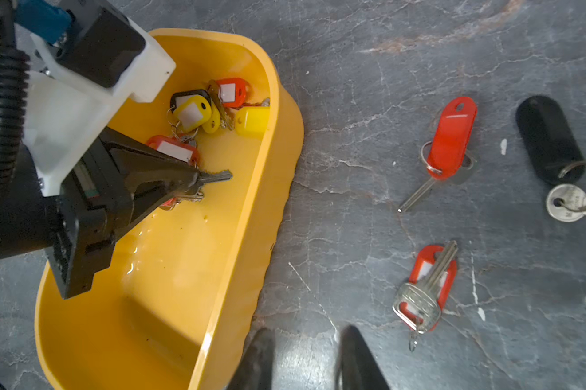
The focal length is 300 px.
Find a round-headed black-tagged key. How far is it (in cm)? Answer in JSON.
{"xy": [553, 150], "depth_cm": 16.1}
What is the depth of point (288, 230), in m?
0.222
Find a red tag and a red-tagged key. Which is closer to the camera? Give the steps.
Red tag: at (446, 153), depth ~ 17.4 cm
Red-tagged key: at (234, 85), depth ~ 24.8 cm
Compare the depths: 17.4 < 24.8
Answer: red tag
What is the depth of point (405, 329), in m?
0.179
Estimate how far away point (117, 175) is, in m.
0.172
